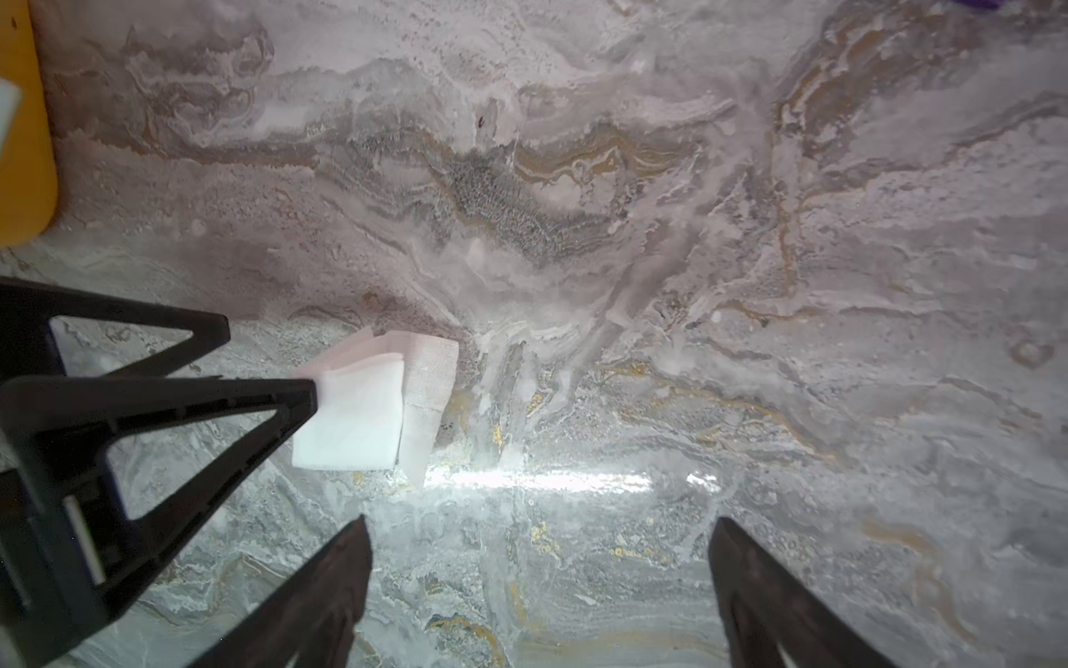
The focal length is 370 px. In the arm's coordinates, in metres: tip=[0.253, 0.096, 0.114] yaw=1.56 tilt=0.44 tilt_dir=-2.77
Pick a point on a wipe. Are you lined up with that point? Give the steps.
Wipe: at (357, 416)
Going straight down, the gripper lands at: (570, 419)
Gap right in the image ≈ -0.099 m
Gap up in the image ≈ 0.006 m
Image right, in the arm's axes = (cos(yaw), sin(yaw)) = (cos(1.56), sin(1.56)) = (0.011, 1.000)
Image up, in the arm's axes = (-sin(yaw), cos(yaw)) = (-1.000, 0.011)
Move = gap right × image right + gap up × image up = -0.099 × (0.011, 1.000) + 0.006 × (-1.000, 0.011) = (-0.007, -0.099) m
Goal = tip + move = (0.253, 0.096) + (-0.007, -0.099) = (0.246, -0.003) m
Distance to move = √((-0.007)² + (-0.099)²) = 0.099 m
Lined up (within 0.02 m)? 0.099 ≥ 0.02, so no
